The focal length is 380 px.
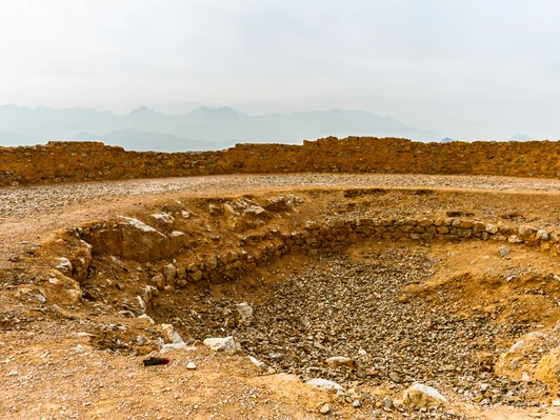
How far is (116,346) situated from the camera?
16.6 feet

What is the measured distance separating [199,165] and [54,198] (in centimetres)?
701

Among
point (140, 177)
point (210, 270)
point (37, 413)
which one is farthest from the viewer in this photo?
point (140, 177)

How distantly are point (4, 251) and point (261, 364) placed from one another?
5221 millimetres

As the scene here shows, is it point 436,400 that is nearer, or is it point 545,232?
point 436,400

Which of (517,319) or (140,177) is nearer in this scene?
(517,319)

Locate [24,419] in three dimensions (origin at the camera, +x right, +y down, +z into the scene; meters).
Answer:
(-2.26, 1.86, 3.43)

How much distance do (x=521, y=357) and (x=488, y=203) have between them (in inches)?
275

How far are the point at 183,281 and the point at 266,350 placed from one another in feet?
9.04

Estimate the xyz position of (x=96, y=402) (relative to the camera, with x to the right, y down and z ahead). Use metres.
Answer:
(-1.77, 1.85, 3.71)

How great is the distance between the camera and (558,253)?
9129 mm

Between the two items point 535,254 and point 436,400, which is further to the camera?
point 535,254

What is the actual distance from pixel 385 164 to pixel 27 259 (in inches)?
589

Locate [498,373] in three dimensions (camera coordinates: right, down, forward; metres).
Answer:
(3.55, 2.65, 6.10)

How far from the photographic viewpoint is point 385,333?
8094mm

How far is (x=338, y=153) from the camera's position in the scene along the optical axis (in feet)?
59.9

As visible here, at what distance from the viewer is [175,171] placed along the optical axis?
16.8 metres

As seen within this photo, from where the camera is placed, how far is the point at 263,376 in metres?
4.48

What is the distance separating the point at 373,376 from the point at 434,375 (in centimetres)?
105

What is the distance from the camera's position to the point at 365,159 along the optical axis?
59.2 ft

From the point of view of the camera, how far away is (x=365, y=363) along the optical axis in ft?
22.6

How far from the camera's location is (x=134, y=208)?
977cm

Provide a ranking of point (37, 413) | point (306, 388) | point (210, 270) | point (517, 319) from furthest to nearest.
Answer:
1. point (210, 270)
2. point (517, 319)
3. point (306, 388)
4. point (37, 413)
